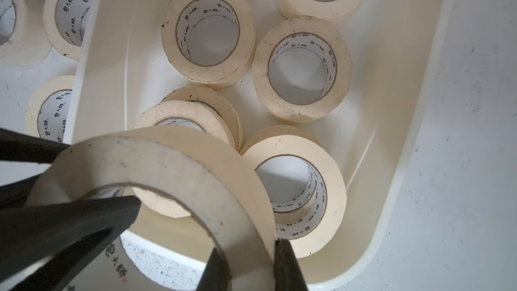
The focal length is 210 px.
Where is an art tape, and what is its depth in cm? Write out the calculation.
Position in the image: (204, 0)
Opposite edges: (161, 35), (255, 35)
Span in pixels = 255 - 161 = 94 px
Physical span ~ 11.7 cm
Distance from the camera = focal length * physical span / span in pixels = 210 * 11.7 / 94 = 26.1 cm
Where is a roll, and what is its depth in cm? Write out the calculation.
Position in the image: (307, 32)
Opposite edges: (253, 70), (351, 70)
Span in pixels = 351 - 253 = 98 px
Physical span ~ 11.6 cm
Distance from the camera = focal length * physical span / span in pixels = 210 * 11.6 / 98 = 24.9 cm
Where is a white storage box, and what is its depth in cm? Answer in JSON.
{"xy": [126, 76], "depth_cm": 27.1}
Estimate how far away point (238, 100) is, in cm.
28.8
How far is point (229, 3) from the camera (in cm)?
25.6
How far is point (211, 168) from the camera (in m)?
0.073
